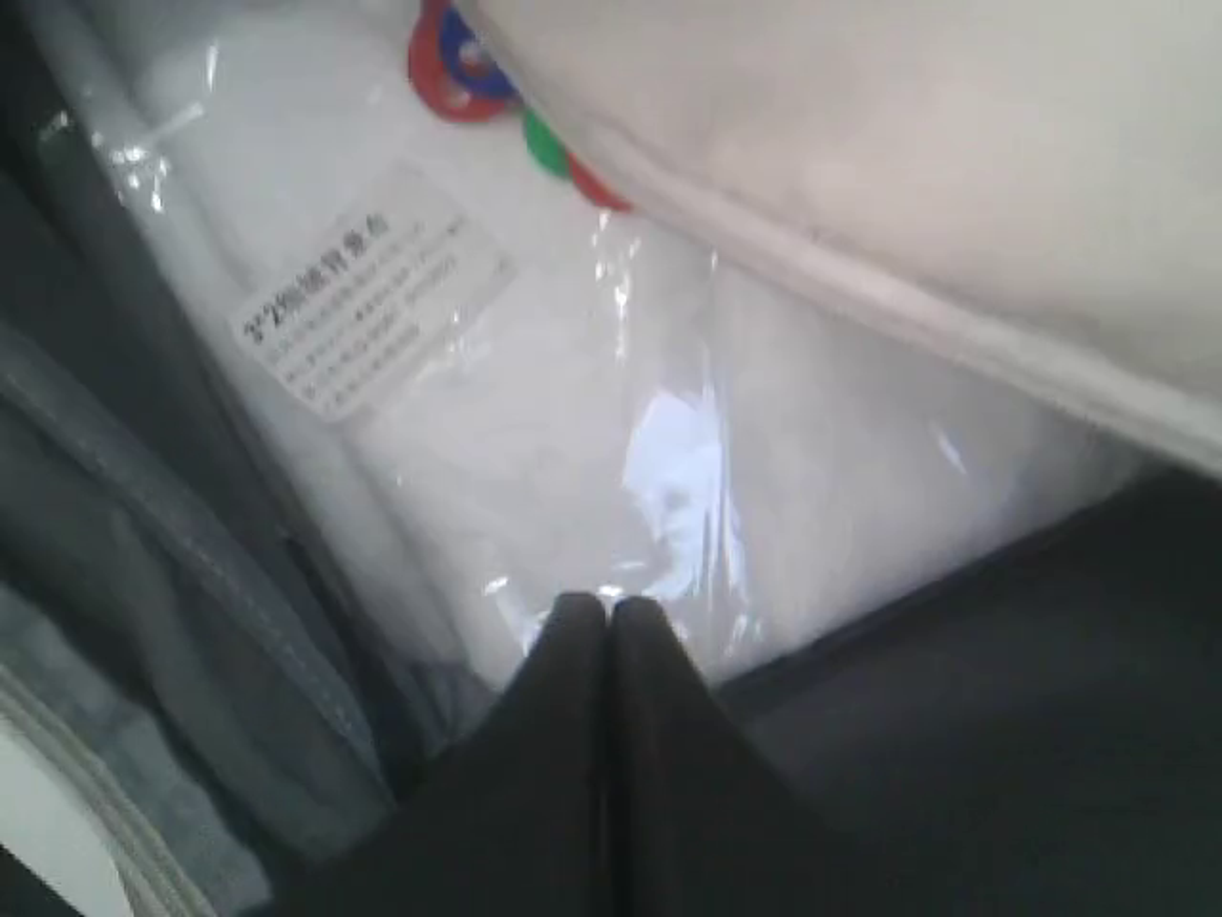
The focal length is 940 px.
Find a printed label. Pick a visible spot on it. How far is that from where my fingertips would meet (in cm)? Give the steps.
Where the fingertips would meet: pixel (605, 667), depth ≈ 12.0 cm
Printed label: pixel (373, 289), depth ≈ 19.2 cm
Forward = object depth - fingertip depth = 19.2 - 12.0 = 7.2 cm
Right of the fingertips ≈ -4.8 cm
Down from the fingertips ≈ -5.8 cm
Straight-line distance = sqrt(forward^2 + right^2 + down^2) = sqrt(7.2^2 + (-4.8)^2 + (-5.8)^2) = 10.4 cm
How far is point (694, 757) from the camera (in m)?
0.08
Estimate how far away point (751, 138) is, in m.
0.18
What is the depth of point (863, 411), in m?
0.19
